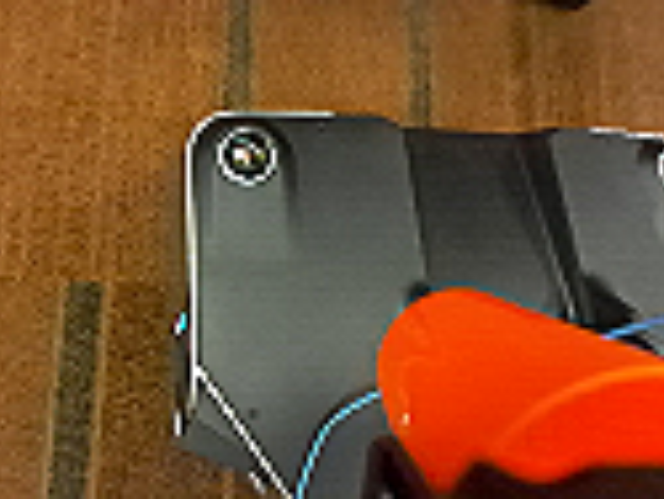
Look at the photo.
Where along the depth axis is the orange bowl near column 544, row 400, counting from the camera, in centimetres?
Roughly 11.1 cm
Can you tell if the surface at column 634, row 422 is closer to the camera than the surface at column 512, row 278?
Yes
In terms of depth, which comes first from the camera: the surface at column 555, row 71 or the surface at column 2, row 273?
The surface at column 2, row 273
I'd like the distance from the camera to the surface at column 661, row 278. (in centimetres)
Roughly 57.8 cm
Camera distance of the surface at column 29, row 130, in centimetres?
Roughly 66.7 cm
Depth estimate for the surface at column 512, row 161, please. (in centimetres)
Roughly 58.1 cm
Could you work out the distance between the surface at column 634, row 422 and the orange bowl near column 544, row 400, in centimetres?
Roughly 3.4 cm
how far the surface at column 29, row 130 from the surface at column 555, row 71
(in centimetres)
Roughly 93.2 cm
